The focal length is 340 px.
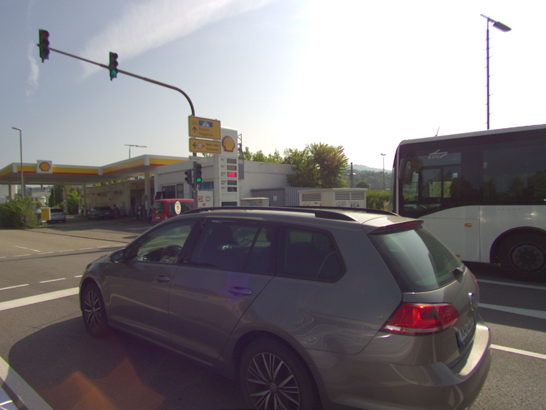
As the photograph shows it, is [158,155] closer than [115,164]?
Yes

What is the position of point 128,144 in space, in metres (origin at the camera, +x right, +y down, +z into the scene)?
(-21.66, -8.88, 49.58)

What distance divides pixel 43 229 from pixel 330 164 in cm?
2103

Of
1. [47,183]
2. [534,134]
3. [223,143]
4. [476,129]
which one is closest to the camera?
[534,134]

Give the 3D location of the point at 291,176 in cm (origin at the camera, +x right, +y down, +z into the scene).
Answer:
(137, -204, 2522)

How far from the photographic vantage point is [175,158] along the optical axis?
28331 millimetres

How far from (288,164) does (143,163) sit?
11.7 meters

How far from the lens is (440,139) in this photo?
25.4 ft

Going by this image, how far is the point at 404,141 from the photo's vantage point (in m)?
8.24

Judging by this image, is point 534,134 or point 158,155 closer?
point 534,134

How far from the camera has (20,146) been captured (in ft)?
90.9

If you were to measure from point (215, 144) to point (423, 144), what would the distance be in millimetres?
9877

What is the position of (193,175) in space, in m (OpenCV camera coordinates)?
(-5.66, -2.02, 23.80)

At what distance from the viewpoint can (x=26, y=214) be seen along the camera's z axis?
2562 centimetres

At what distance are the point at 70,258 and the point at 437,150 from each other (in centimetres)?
994

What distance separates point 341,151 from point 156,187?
17.9 meters

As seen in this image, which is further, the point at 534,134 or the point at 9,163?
the point at 9,163

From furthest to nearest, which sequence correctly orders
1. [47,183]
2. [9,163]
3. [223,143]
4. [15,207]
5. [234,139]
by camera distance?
[47,183] → [9,163] → [15,207] → [234,139] → [223,143]

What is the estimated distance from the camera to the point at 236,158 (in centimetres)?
1738

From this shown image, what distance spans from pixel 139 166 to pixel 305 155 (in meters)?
14.6

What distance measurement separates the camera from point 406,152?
8.14 metres

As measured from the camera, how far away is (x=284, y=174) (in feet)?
85.2

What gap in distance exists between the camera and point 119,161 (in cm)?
3002
